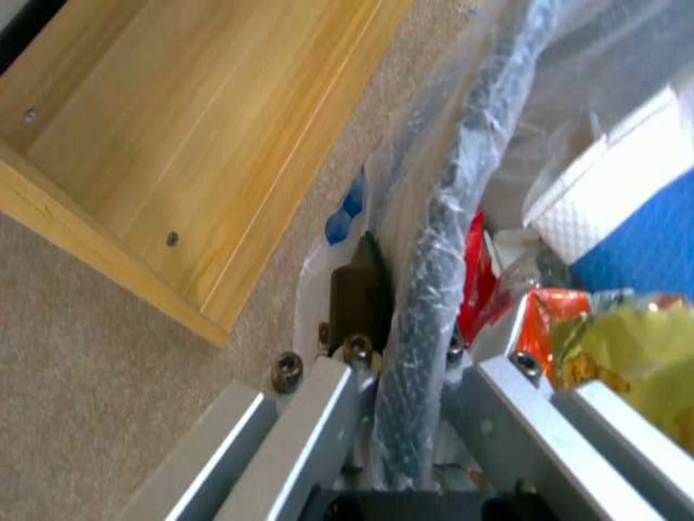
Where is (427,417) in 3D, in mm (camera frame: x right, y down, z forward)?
(20, 28, 87)

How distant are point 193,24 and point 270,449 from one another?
0.509 m

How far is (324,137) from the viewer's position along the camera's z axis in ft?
1.574

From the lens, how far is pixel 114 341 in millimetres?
440

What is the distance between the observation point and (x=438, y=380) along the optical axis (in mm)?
86

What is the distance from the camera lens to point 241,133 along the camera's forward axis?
41.7 centimetres

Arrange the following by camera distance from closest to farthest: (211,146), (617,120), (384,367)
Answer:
(384,367)
(617,120)
(211,146)

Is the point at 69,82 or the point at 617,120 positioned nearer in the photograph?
the point at 617,120

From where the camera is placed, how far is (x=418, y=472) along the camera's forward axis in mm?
88

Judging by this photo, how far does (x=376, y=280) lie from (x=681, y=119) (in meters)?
0.107

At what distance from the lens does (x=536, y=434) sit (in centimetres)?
7.0

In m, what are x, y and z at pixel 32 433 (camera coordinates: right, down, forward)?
(-0.366, 0.149, 0.410)

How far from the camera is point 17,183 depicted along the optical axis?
18.1 cm

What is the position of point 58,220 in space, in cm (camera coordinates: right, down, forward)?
(-16.4, -1.8, 20.1)

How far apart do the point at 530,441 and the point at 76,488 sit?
0.499 m

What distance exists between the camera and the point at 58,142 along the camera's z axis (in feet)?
1.371

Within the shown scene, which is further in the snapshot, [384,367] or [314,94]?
[314,94]

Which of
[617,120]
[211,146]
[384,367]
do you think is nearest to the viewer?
[384,367]

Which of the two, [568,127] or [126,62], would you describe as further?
[126,62]

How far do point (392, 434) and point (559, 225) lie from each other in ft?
0.290

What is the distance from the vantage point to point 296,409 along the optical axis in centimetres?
7.8

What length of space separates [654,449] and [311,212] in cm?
44.0

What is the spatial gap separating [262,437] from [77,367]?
0.473 m
